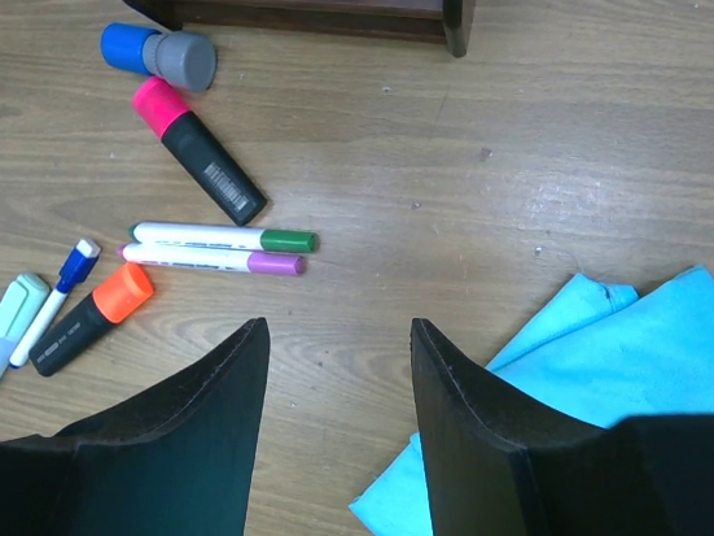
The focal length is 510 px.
Q: Checking: how far is the purple-capped marker at (213, 258) from my camera right now (m)?
A: 0.309
Q: What's the range from the camera to the blue pen at (57, 287) (m)?
A: 0.338
Q: How far apart are the purple-capped marker at (213, 258) and the blue pen at (57, 287) in real space, point to point (m)?
A: 0.118
Q: What's the front-to-back distance from the surface at (598, 295) to the surface at (294, 360), relative to the camera (m)?
A: 0.060
Q: Relative to the camera, is the surface at (594, 287) farther off than the orange highlighter at (90, 319)? Answer yes or no.
A: no
Q: Compare the depth of the surface at (665, 127) and the pink-capped highlighter at (201, 144). Which is farther?
A: pink-capped highlighter at (201, 144)
Q: Q: distance between the surface at (675, 362) and the pink-capped highlighter at (201, 144) (m)?
A: 0.277
